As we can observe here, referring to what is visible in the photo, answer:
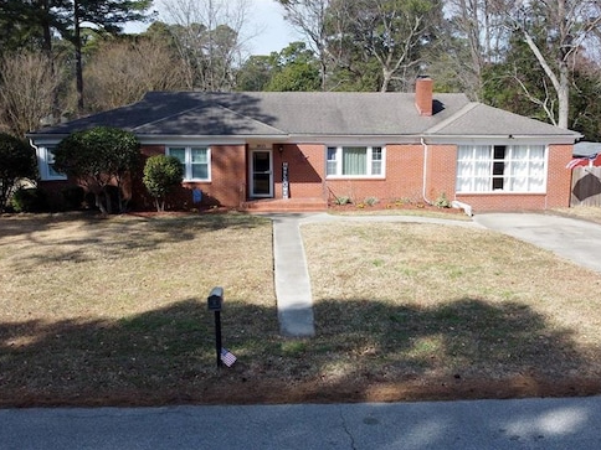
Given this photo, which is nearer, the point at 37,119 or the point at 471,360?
the point at 471,360

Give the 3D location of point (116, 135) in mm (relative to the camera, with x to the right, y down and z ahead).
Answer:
(-5594, -2718, 17282)

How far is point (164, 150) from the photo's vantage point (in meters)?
19.3

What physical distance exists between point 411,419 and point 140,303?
506 cm

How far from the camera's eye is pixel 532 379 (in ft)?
19.0

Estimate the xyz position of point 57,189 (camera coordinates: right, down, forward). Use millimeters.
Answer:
(-8288, -1232, 19536)

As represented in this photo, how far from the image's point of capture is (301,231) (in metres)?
14.8

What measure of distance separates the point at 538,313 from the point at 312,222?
29.1 ft

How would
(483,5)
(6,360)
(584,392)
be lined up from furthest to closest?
(483,5)
(6,360)
(584,392)

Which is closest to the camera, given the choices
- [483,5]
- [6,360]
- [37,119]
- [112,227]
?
[6,360]

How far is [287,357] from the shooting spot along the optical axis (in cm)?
652

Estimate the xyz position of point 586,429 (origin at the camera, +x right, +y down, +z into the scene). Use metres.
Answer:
(2.46, 1.76, 4.69)

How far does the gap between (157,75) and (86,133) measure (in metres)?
20.7

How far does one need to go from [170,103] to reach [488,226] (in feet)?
43.7

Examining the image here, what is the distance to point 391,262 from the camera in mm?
10928

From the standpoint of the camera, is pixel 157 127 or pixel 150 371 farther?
pixel 157 127

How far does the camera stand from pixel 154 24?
44.9 m

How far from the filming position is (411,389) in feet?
18.3

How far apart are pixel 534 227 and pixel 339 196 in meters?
7.01

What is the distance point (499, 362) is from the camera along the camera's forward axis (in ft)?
20.6

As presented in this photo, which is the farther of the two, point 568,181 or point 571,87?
point 571,87

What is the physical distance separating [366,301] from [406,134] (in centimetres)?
1261

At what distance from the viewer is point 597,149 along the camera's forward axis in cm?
2878
